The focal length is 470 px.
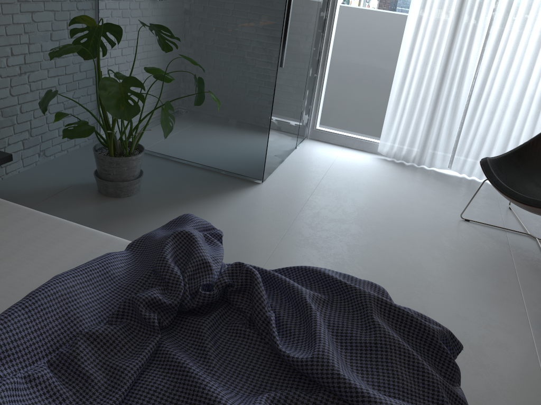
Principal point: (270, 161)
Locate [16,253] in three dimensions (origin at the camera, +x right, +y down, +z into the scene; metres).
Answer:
(-0.84, 0.31, 1.54)

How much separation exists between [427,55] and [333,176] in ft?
4.07

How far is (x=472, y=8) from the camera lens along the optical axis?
11.6 ft

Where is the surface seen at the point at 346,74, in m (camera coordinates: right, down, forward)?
(0.68, -0.77, 4.14)

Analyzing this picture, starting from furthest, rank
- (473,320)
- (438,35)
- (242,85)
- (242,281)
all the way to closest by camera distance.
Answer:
(438,35) > (242,85) > (473,320) > (242,281)

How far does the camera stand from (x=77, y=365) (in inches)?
40.8

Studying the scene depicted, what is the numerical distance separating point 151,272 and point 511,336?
1.72 m

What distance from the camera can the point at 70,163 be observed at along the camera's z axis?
3240 mm

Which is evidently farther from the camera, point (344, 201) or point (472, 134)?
point (472, 134)

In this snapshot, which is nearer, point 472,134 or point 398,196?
point 398,196

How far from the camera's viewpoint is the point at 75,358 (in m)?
1.05

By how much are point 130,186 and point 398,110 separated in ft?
7.58

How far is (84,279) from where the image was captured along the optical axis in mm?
1237

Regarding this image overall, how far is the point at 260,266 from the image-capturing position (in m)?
2.39

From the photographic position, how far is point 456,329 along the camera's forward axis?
2.12m

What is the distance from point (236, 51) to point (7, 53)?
137 cm

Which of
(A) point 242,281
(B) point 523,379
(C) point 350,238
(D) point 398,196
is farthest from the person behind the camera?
(D) point 398,196

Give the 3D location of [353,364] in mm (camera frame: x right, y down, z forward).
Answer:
(193, 471, 1080)

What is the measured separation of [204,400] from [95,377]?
0.83 ft

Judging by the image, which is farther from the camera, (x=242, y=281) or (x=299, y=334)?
(x=242, y=281)

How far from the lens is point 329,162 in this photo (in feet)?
12.7

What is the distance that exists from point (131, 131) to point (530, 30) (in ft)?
9.65

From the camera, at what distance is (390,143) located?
409 cm
